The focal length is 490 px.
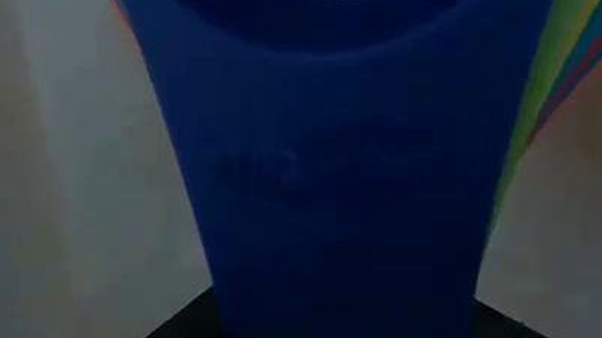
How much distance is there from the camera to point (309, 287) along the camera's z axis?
6.4 cm

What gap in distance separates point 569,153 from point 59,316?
0.534 feet

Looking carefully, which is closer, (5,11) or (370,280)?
(370,280)

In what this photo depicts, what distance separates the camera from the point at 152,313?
144 millimetres

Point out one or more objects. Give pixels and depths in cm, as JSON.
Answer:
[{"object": "blue cup", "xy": [333, 251], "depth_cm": 6.1}]

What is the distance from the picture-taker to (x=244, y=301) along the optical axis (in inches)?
2.60

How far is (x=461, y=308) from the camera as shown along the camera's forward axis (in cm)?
6.4

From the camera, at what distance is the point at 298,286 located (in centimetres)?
6.4

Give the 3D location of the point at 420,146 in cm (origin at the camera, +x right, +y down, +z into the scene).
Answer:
(1.3, -0.2, 5.3)

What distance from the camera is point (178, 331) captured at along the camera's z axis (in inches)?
2.72

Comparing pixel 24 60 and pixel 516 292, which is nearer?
pixel 24 60

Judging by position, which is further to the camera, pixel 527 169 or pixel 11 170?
pixel 527 169

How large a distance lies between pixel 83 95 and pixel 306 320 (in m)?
0.095

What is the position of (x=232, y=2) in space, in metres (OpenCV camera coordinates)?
(-0.007, -0.017, 0.051)

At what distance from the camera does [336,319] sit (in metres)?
0.066

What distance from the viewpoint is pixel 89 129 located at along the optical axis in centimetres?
13.1

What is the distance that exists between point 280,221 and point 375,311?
0.061 ft

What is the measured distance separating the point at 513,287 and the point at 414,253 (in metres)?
0.118
